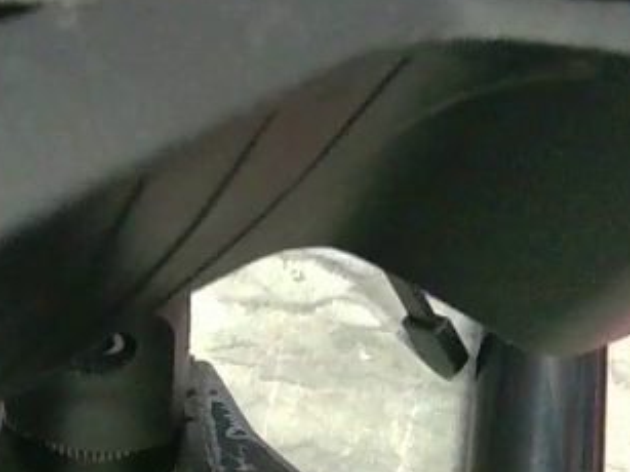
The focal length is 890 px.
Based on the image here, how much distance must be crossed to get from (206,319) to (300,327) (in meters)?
0.030

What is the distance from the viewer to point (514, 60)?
0.060 metres

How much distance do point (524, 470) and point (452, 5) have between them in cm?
21.4

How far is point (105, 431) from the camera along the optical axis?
0.352 ft

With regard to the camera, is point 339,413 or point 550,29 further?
point 339,413

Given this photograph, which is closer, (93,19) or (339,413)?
(93,19)

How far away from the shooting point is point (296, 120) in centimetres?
5.7

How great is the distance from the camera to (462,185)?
0.070m

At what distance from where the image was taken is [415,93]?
0.061 metres

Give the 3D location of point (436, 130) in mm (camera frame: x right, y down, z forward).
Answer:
(8, -7, 65)

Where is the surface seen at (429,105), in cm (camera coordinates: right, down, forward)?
(0.7, -0.9, 6.3)

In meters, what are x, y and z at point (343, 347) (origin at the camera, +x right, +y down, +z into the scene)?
(0.008, 0.036, 0.288)

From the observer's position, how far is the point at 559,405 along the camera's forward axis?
0.849ft

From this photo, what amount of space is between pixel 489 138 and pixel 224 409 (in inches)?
2.44

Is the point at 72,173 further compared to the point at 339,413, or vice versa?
the point at 339,413

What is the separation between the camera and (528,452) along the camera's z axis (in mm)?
254

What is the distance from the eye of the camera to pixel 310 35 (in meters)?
0.055

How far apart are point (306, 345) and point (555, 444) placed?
0.077 meters

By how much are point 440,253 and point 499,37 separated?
23 mm

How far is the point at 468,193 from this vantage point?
7.1 centimetres
